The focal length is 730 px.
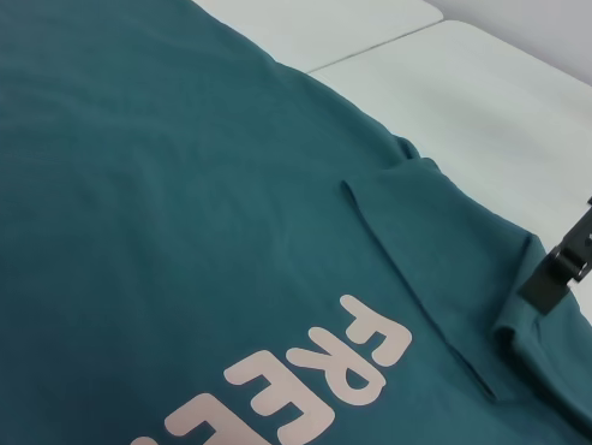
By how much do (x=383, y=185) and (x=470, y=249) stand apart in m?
0.07

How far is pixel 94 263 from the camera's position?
39.1 centimetres

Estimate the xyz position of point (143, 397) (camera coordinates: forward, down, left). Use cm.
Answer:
(33.6, 8.0, 7.0)

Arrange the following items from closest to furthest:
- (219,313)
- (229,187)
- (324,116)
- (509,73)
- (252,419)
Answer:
(252,419), (219,313), (229,187), (324,116), (509,73)

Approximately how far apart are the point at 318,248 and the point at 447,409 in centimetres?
12.4

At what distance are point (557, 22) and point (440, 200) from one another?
1.273 ft

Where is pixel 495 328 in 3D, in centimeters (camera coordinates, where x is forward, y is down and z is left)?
(41.6, 6.0, -11.2)

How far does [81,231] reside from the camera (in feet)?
1.33

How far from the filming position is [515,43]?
826 mm

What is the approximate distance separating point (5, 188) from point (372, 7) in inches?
19.81

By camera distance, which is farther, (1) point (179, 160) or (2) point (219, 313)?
(1) point (179, 160)

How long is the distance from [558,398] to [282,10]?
0.48 metres

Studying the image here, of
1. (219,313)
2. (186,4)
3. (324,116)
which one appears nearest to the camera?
(219,313)

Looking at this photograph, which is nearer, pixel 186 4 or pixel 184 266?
pixel 184 266

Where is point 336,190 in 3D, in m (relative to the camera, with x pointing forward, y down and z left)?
(0.500, -0.022, -0.028)

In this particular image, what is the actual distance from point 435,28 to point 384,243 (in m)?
0.41

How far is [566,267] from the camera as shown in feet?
1.34

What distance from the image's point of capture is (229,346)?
14.66 inches

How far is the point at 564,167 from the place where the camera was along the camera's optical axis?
24.62 inches

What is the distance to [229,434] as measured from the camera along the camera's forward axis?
13.11 inches

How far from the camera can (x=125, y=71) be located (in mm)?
547

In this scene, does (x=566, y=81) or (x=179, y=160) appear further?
(x=566, y=81)

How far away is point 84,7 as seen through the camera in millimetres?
608
